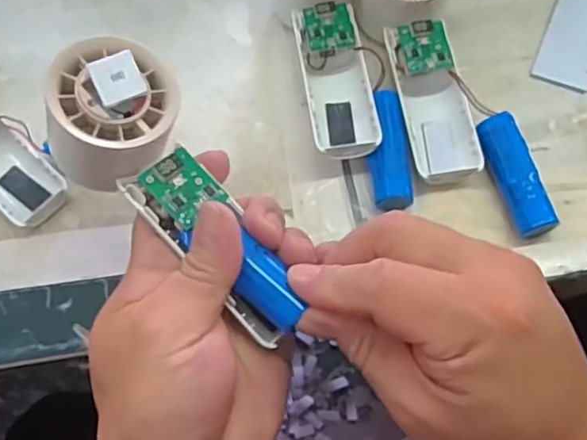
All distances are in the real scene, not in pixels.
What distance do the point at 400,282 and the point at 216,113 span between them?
0.694ft

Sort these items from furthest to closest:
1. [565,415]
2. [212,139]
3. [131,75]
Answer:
[212,139] > [131,75] > [565,415]

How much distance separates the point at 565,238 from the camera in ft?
1.18

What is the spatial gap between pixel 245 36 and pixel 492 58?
16.3 centimetres

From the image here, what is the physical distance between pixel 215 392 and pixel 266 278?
0.05m

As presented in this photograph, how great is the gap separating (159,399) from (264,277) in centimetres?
6.6

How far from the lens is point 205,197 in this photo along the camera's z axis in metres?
0.28

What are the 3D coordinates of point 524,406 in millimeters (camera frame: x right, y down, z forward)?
(78, 63, 216)

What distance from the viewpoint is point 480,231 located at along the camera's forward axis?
0.36m

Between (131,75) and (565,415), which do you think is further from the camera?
(131,75)

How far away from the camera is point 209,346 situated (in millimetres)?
242

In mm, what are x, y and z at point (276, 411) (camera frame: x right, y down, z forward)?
(-8, 84, 272)

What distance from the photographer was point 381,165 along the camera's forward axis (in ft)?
1.19

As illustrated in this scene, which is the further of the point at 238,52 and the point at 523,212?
the point at 238,52

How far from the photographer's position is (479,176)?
0.38 metres

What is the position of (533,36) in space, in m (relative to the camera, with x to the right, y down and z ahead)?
(0.158, -0.121, 0.419)

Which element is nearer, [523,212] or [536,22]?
[523,212]

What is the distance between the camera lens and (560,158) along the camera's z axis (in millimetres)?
387

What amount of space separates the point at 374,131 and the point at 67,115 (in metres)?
0.17

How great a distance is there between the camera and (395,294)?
0.23 metres

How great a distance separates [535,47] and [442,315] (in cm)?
26.8

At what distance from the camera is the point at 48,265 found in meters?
0.35

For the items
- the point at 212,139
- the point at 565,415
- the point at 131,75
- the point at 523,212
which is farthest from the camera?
the point at 212,139
